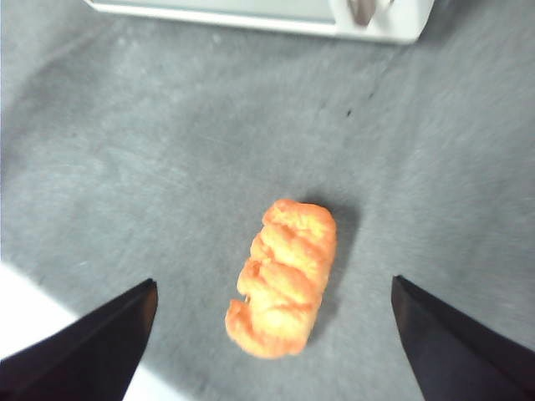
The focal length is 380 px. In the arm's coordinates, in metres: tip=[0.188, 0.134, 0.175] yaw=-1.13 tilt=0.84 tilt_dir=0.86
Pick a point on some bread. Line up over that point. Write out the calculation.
Bread: pixel (283, 278)
Where the gripper would land: (366, 321)
Gap right in the picture ≈ -0.044 m
Gap up in the picture ≈ 0.024 m
Picture right, in the arm's axes = (cos(yaw), sin(yaw)) = (cos(-1.13), sin(-1.13)) = (0.427, -0.904)
Picture up, in the arm's axes = (-sin(yaw), cos(yaw)) = (0.904, 0.427)
Move = gap right × picture right + gap up × picture up = -0.044 × (0.427, -0.904) + 0.024 × (0.904, 0.427) = (0.003, 0.050) m
Goal = tip + move = (0.188, 0.134) + (0.003, 0.050) = (0.191, 0.184) m
Distance to move = √(0.003² + 0.050²) = 0.050 m
Lined up before the move (within 0.02 m)? 0.050 ≥ 0.02, so no
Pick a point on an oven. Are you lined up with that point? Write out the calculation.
Oven: pixel (334, 12)
Where the gripper would land: (366, 321)
Gap right in the picture ≈ 0.005 m (measured in the arm's xy plane; from this camera angle, the point appears left of the landing spot)
Gap up in the picture ≈ 0.214 m
Picture right, in the arm's axes = (cos(yaw), sin(yaw)) = (cos(-1.13), sin(-1.13)) = (0.427, -0.904)
Picture up, in the arm's axes = (-sin(yaw), cos(yaw)) = (0.904, 0.427)
Move = gap right × picture right + gap up × picture up = 0.005 × (0.427, -0.904) + 0.214 × (0.904, 0.427) = (0.196, 0.087) m
Goal = tip + move = (0.188, 0.134) + (0.196, 0.087) = (0.384, 0.221) m
Distance to move = √(0.196² + 0.087²) = 0.214 m
Lined up (within 0.02 m)? 0.214 ≥ 0.02, so no
